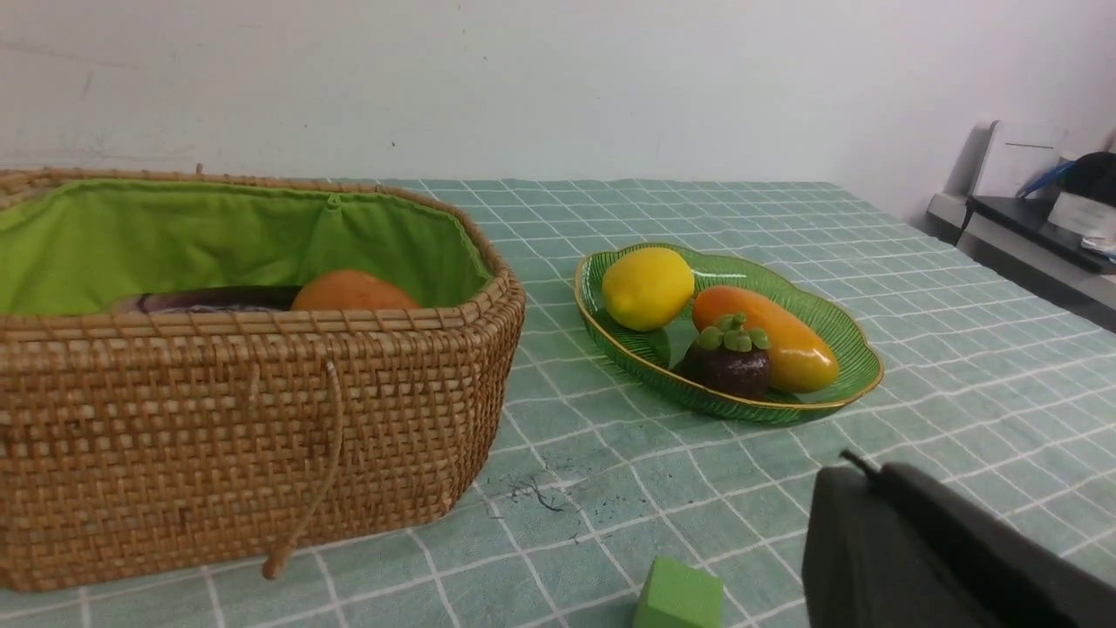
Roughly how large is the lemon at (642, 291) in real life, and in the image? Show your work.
True size ≈ 7.3 cm
Edge pixels: (611, 315), (684, 260)
Size in the image = √((684 - 611)² + (315 - 260)²) = 91 px
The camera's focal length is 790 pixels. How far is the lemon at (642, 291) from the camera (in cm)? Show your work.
Depth = focal length · true size / size in the image = 790 · 7.3 / 91 = 63.4 cm
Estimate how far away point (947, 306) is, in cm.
81.0
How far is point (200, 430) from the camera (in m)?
0.321
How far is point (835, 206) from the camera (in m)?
1.021
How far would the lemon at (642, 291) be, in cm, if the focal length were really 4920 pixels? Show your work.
Depth = focal length · true size / size in the image = 4920 · 7.3 / 91 = 394.7 cm
